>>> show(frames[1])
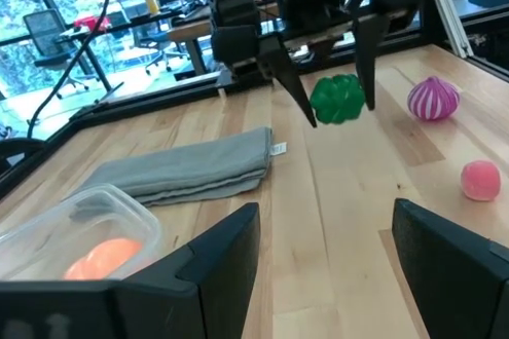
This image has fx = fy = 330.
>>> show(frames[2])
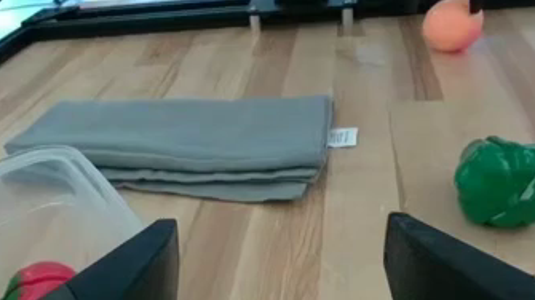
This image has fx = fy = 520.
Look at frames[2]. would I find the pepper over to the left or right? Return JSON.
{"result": "right"}

